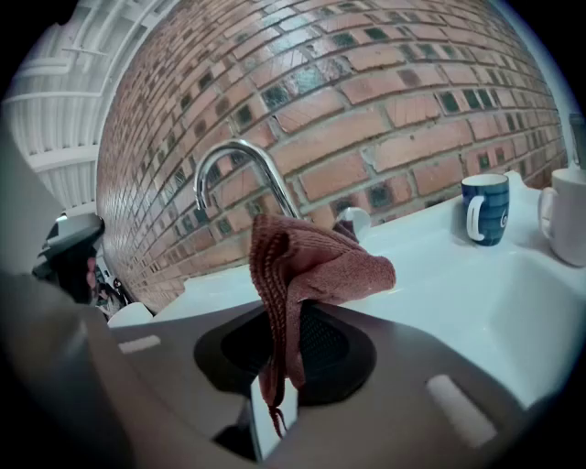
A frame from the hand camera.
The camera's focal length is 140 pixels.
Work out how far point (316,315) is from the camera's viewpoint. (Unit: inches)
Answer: 3.1 inches
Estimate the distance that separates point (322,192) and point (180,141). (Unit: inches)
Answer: 15.4 inches
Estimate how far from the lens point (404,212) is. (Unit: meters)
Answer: 0.205 meters
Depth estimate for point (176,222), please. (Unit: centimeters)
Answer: 36.4 centimeters
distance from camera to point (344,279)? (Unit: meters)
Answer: 0.091 meters
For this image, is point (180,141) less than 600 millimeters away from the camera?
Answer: yes
